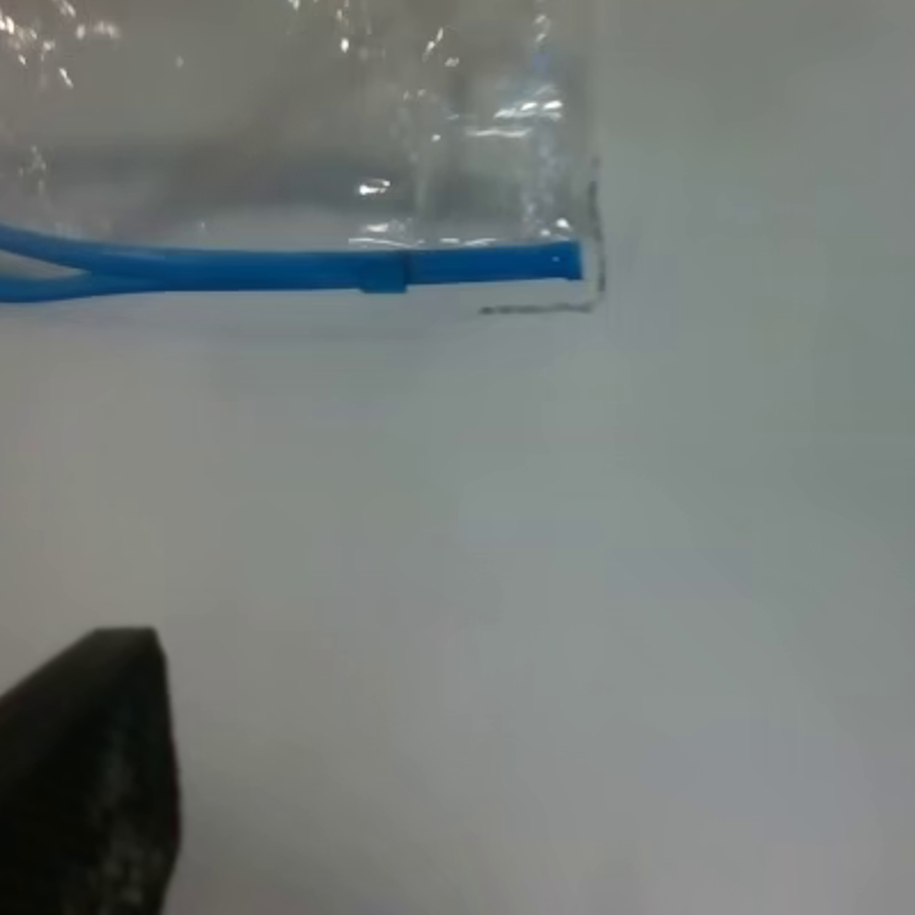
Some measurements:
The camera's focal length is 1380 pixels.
- the blue zip strip located at (104, 267) fingertip range: 12.6 inches
